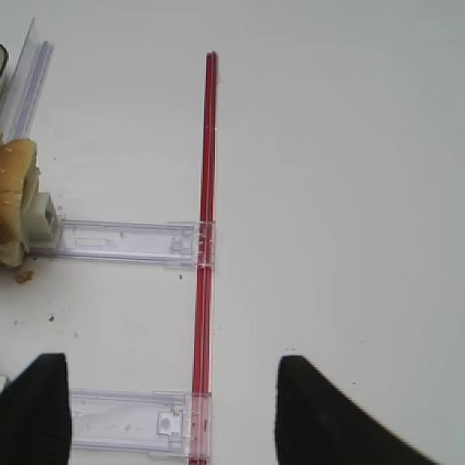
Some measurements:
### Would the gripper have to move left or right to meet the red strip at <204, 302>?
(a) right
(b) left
(a)

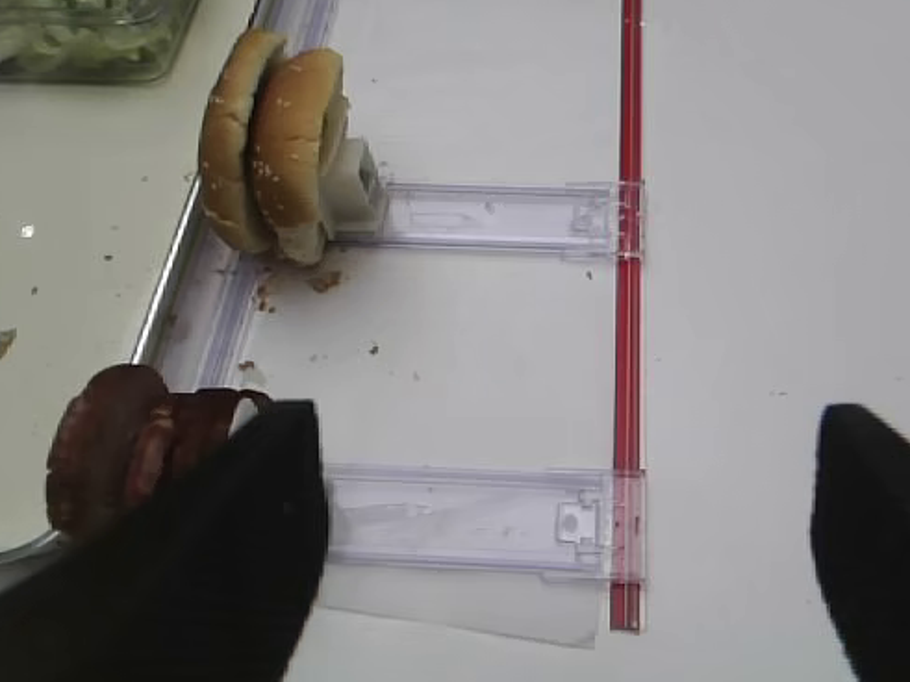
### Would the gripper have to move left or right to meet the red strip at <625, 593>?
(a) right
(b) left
(a)

